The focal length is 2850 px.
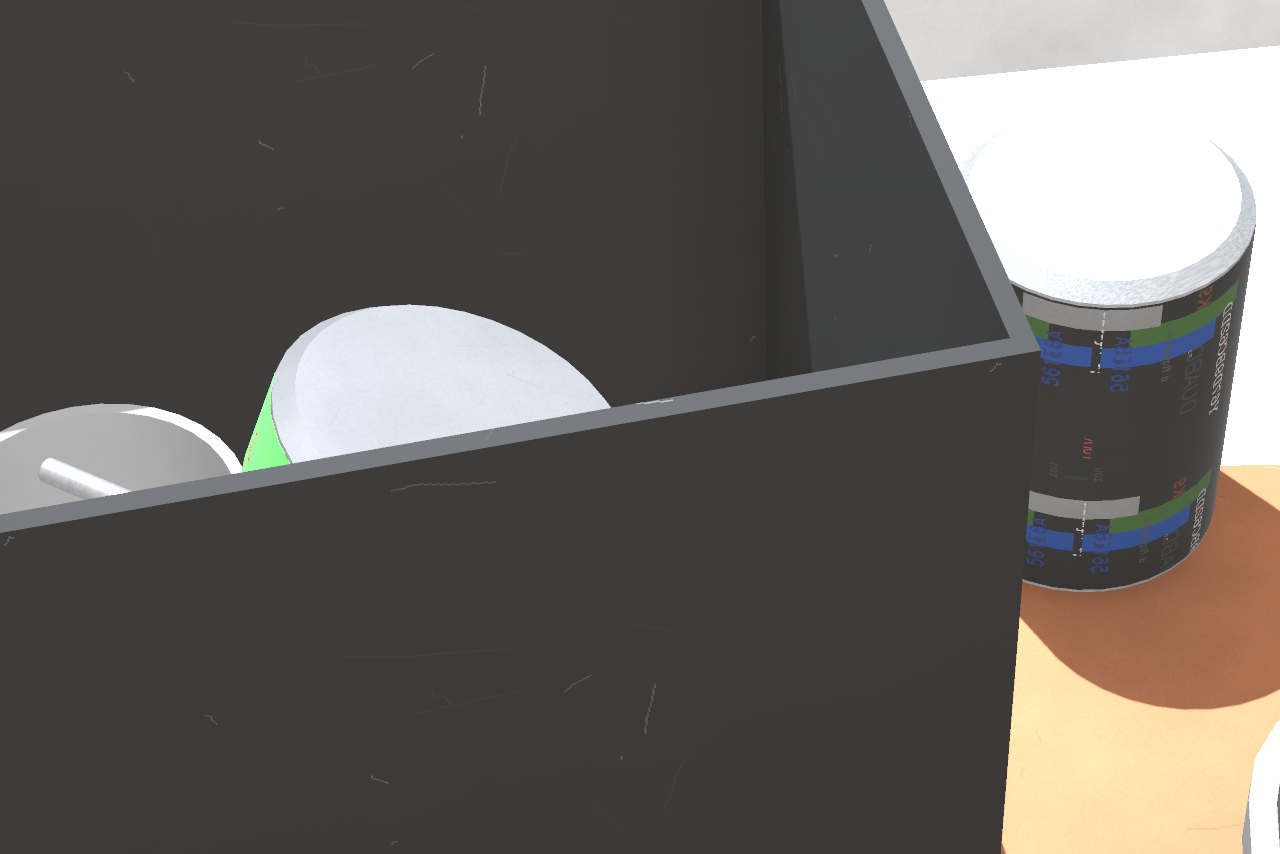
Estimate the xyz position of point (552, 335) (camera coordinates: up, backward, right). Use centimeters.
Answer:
(2.4, -74.2, -2.3)

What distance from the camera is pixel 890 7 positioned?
3.836ft

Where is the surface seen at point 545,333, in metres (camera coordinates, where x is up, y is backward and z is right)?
(0.024, -0.741, -0.025)

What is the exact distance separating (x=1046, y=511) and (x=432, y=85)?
0.191 m

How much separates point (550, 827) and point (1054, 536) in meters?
0.215

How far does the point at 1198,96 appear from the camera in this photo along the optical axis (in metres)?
0.895

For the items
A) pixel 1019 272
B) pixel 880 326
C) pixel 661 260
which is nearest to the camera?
pixel 880 326

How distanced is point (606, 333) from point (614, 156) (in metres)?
0.059

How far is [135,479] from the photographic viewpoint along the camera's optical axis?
687mm

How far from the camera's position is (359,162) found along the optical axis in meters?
0.689

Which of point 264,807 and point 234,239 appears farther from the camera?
point 234,239

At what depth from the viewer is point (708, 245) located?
73.1 centimetres

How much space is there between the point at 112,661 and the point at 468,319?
0.169 meters

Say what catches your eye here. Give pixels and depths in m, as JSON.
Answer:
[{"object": "can", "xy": [1120, 330], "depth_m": 0.678}]

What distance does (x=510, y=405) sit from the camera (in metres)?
0.633

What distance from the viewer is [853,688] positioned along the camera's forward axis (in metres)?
0.554

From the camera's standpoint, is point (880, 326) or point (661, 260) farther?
point (661, 260)

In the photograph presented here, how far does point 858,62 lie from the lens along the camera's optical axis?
1.920 ft
